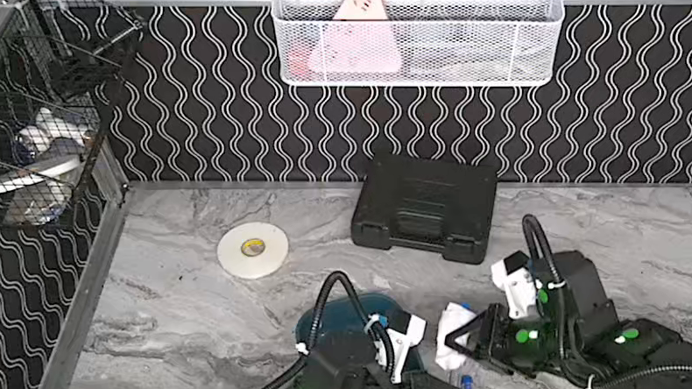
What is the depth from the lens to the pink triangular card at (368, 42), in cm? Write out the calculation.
True size ≈ 11.7 cm
Opposite edges: (334, 20), (401, 63)
Size in pixels = √((401 − 334)² + (63 − 20)²) = 80 px
Focal length ≈ 650 px
Depth = focal length × true size ÷ size in pixels = 650 × 11.7 ÷ 80 = 95.1 cm
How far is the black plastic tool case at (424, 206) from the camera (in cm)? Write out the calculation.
True size ≈ 23.6 cm
Opposite edges: (357, 196), (492, 217)
Size in pixels = √((492 − 357)² + (217 − 196)²) = 137 px
Depth = focal length × true size ÷ size in pixels = 650 × 23.6 ÷ 137 = 112.0 cm
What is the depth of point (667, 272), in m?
1.109
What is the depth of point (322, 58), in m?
0.905
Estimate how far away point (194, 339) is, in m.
1.023
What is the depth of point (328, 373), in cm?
64.8
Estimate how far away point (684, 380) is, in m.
0.568
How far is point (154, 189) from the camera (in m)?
1.244
